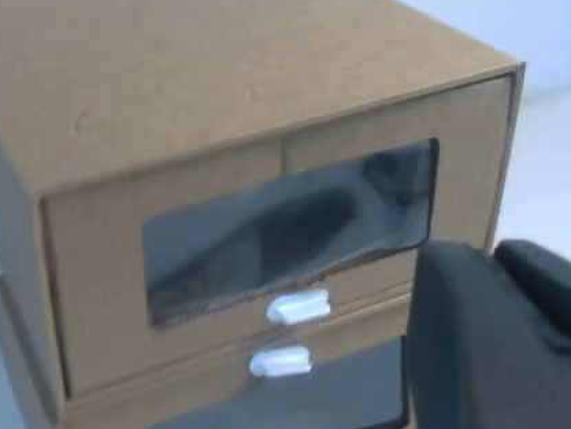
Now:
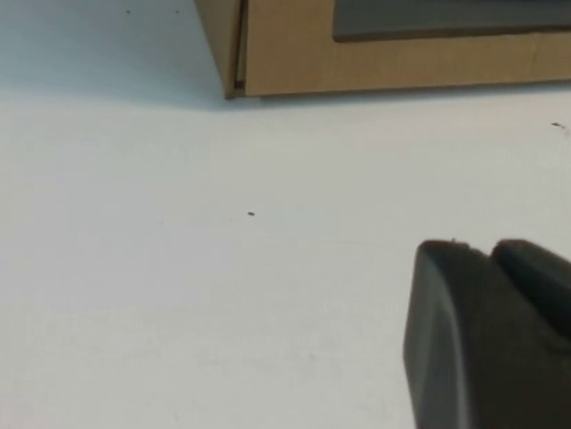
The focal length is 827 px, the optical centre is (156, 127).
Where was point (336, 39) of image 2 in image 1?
out of view
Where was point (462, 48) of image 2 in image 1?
out of view
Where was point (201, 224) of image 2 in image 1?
out of view
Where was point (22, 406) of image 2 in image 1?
out of view
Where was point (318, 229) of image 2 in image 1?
out of view
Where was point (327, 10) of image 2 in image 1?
out of view
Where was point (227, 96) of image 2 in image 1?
out of view
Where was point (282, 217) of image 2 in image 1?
out of view
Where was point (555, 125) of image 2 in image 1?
out of view
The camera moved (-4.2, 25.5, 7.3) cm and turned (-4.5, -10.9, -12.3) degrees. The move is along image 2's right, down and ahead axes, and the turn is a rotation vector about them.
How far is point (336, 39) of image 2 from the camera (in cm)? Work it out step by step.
Match in image 1: out of view, so can't triangulate
Estimated depth ~ 46.6 cm
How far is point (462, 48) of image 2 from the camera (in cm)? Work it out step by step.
Match in image 1: out of view, so can't triangulate
Estimated depth ~ 47.7 cm
